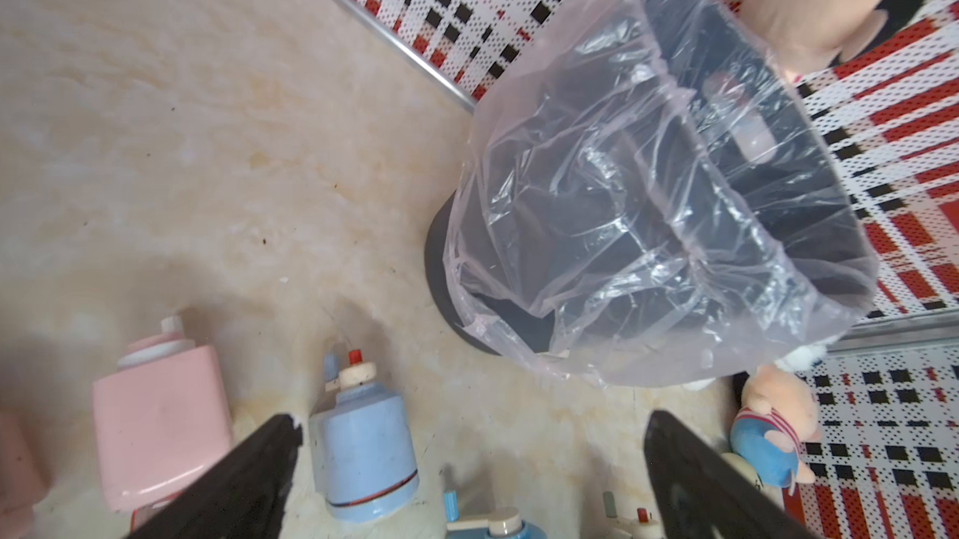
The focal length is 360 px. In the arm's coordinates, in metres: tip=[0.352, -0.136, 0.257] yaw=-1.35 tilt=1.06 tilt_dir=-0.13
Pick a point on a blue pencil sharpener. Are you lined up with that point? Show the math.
Blue pencil sharpener: pixel (361, 443)
Where the gripper would land if lowered vertically: (317, 433)
Offset right in the image: about 0.023 m
Offset up in the image: about -0.005 m
Image right, in the arm's axes = (cos(yaw), sin(yaw)) = (cos(-1.35), sin(-1.35)) = (0.219, -0.976)
Image up, in the arm's axes = (-sin(yaw), cos(yaw)) = (0.976, 0.219)
Move = offset right * image right + offset up * image up = 0.023 * (0.219, -0.976) + (-0.005) * (0.976, 0.219) = (0.000, -0.024) m
Goal = tip + move = (0.352, -0.136) + (0.000, -0.024) = (0.352, -0.160) m
Length of the move = sqrt(0.000^2 + (-0.024)^2) = 0.024 m
Lined up (within 0.02 m)? 0.024 >= 0.02, so no
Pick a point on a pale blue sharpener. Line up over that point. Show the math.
Pale blue sharpener: pixel (497, 530)
Where the gripper would land if lowered vertically: (317, 433)
Offset right in the image: about 0.140 m
Offset up in the image: about -0.060 m
Image right, in the arm's axes = (cos(yaw), sin(yaw)) = (cos(-1.35), sin(-1.35)) = (0.219, -0.976)
Image up, in the arm's axes = (-sin(yaw), cos(yaw)) = (0.976, 0.219)
Move = offset right * image right + offset up * image up = 0.140 * (0.219, -0.976) + (-0.060) * (0.976, 0.219) = (-0.028, -0.150) m
Goal = tip + move = (0.352, -0.136) + (-0.028, -0.150) = (0.324, -0.286) m
Length of the move = sqrt((-0.028)^2 + (-0.150)^2) = 0.153 m
Lined up before moving (within 0.02 m)? 0.153 >= 0.02, so no
